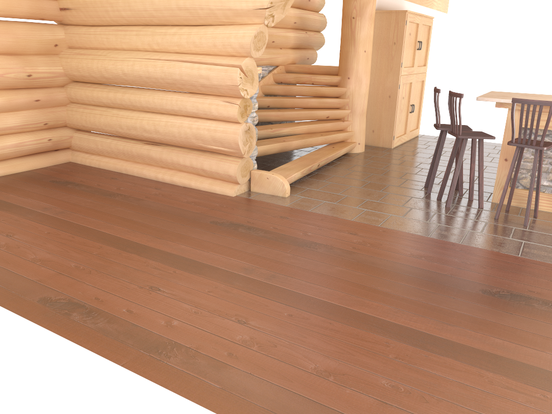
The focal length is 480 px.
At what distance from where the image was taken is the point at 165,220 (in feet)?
16.3

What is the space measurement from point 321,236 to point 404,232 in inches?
34.8

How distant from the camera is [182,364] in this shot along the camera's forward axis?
275 centimetres

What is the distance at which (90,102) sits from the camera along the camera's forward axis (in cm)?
681

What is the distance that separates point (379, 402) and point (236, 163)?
3.76 m

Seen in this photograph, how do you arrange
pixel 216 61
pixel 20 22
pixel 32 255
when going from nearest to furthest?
1. pixel 32 255
2. pixel 216 61
3. pixel 20 22

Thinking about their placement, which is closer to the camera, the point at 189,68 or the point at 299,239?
the point at 299,239

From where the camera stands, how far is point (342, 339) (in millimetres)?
3031

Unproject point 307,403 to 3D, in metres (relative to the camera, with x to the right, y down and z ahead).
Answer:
(0.16, 1.02, 2.48)

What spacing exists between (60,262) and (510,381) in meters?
3.40

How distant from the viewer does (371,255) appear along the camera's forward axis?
428 cm

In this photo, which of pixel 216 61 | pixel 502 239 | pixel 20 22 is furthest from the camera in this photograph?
pixel 20 22

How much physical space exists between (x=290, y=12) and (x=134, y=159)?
392 centimetres

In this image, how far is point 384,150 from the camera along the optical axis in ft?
28.8

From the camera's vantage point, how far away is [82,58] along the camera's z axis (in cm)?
657

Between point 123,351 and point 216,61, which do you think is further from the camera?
point 216,61

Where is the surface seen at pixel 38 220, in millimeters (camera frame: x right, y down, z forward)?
(-2420, 140, 4871)

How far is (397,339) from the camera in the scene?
3.05 metres

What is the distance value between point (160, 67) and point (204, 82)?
66 centimetres

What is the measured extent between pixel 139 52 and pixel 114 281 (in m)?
3.63

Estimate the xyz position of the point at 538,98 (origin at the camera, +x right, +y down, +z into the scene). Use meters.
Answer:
(3.11, -1.29, 5.66)

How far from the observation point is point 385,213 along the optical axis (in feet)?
17.7

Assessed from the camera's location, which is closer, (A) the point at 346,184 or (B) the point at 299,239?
(B) the point at 299,239
